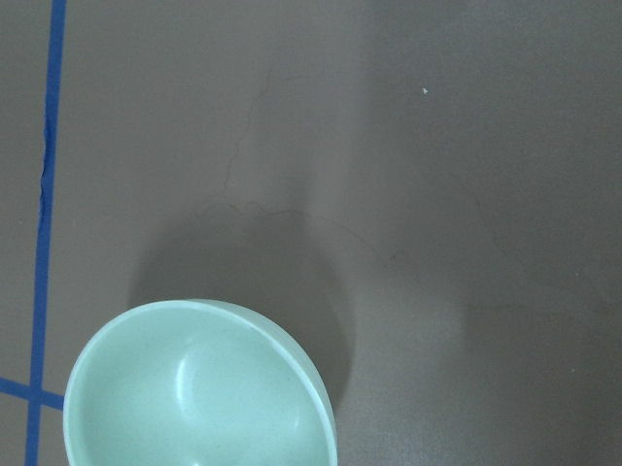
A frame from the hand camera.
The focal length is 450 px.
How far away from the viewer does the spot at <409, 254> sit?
22.7 cm
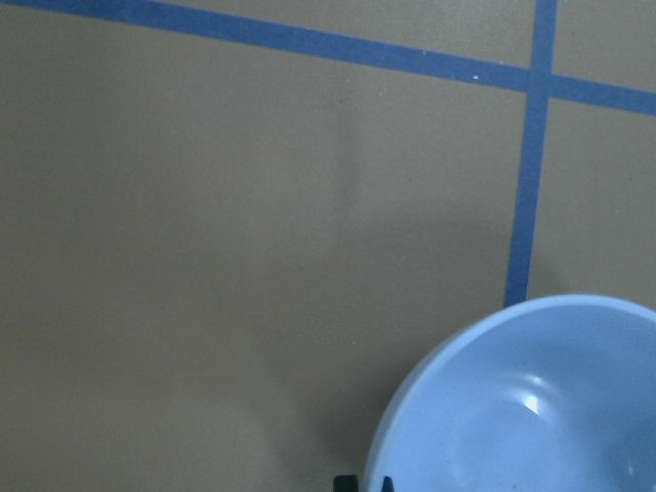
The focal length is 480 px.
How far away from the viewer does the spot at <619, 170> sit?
20.5 cm
